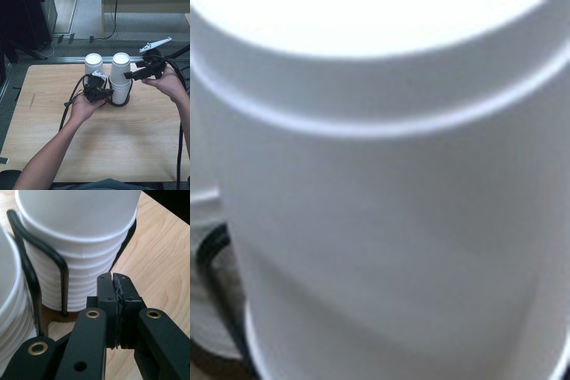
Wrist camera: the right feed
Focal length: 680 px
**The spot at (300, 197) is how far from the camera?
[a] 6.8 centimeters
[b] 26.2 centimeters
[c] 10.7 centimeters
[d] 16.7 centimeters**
c

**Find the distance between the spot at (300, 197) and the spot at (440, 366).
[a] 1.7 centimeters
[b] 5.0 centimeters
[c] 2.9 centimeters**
b

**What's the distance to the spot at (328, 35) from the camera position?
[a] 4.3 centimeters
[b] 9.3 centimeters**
b

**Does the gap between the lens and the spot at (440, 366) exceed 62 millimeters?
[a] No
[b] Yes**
b

